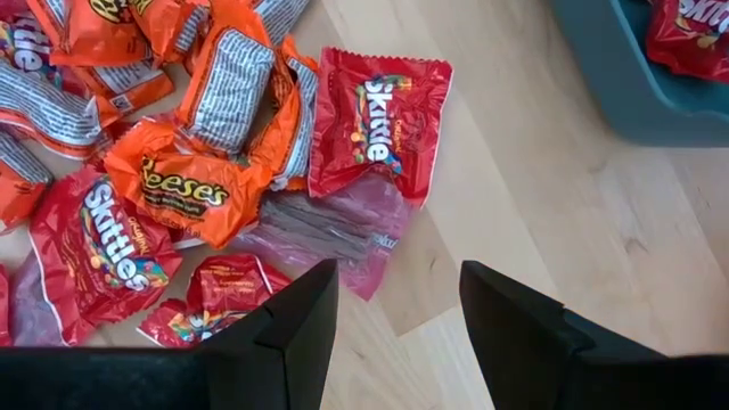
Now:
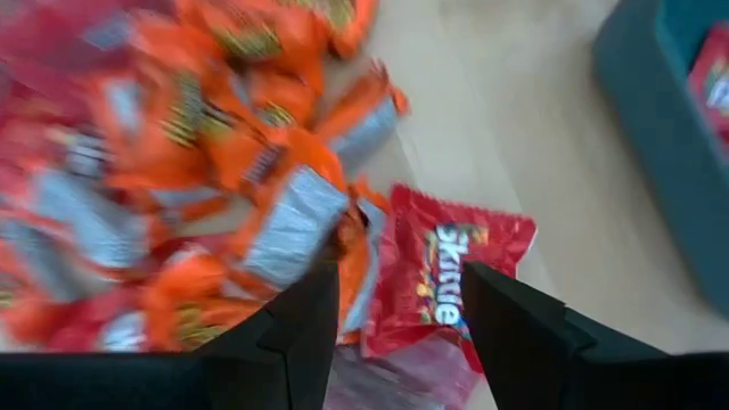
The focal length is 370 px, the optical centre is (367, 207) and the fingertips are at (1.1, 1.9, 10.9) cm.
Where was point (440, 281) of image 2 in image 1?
[371, 128]
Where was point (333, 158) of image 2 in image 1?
[257, 19]
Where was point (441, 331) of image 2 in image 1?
[374, 168]
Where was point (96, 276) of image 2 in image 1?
[60, 155]
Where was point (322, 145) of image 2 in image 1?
[245, 7]
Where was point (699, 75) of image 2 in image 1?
out of view
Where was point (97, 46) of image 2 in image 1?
out of view
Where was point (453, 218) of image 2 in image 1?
[380, 72]
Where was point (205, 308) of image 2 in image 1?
[160, 159]
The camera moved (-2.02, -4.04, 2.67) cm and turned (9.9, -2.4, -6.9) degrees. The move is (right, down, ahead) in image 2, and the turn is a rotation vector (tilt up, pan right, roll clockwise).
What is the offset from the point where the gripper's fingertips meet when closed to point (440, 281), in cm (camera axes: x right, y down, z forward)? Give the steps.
Same point in image 1: (371, 128)
Lens distortion: small
Corrected for the turn = (371, 128) rotated by (-9.9, 2.4, 6.9) degrees = (392, 195)
Shift in y = 195 − 281 = -86 px
Pixels from centre = 195 − 207 = -12 px
Depth = (focal length × move down − pixels from centre × move ahead) / shift = (370 × (-4.04) − (-12) × 2.67) / (-86) = (-1494.8 − (-32.04)) / (-86) = -1462.76 / (-86) = 17.0 cm
Right of the camera = (x − centre x) × depth / focal length = (440 − 367) × 17.0 / 370 = 3.4 cm
Down from the camera = (y − centre y) × depth / focal length = (281 − 207) × 17.0 / 370 = 3.4 cm
Offset = (right, down, depth) − fingertips = (3.4, 3.4, 17.0) − (1.1, 1.9, 10.9) = (2.3, 1.5, 6.1) cm
Between the fingers? no
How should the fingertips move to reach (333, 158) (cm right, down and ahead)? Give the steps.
Same point in image 1: (257, 19)
Lens distortion: small
Corrected for the turn = (257, 19) rotated by (-9.9, 2.4, 6.9) degrees = (298, 85)
Shift in y = 85 − 158 = -73 px
Pixels from centre = 85 − 207 = -122 px
Depth = (focal length × move down − pixels from centre × move ahead) / shift = (370 × (-4.04) − (-122) × 2.67) / (-73) = (-1494.8 − (-325.74)) / (-73) = -1169.06 / (-73) = 16.0 cm
Right of the camera = (x − centre x) × depth / focal length = (333 − 367) × 16.0 / 370 = -1.5 cm
Down from the camera = (y − centre y) × depth / focal length = (158 − 207) × 16.0 / 370 = -2.1 cm
Offset = (right, down, depth) − fingertips = (-1.5, -2.1, 16.0) − (1.1, 1.9, 10.9) = (-2.6, -4.0, 5.1) cm
Between the fingers? no
